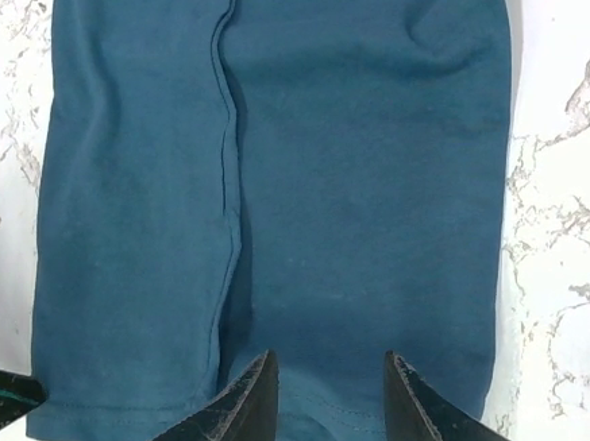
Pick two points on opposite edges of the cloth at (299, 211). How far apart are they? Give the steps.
True size ≈ 22.0 cm
Edges: (41, 199), (499, 222)
Apparent size = sqrt((499 - 41)^2 + (222 - 199)^2) = 459 px
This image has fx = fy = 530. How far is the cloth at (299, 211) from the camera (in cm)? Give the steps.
Depth = focal length * true size / apparent size = 530 * 22.0 / 459 = 25.4 cm
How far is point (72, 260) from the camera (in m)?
0.259
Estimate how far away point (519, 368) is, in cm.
22.7
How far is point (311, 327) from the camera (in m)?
0.238
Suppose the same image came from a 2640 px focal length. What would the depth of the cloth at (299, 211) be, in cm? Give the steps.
Depth = focal length * true size / apparent size = 2640 * 22.0 / 459 = 126.5 cm
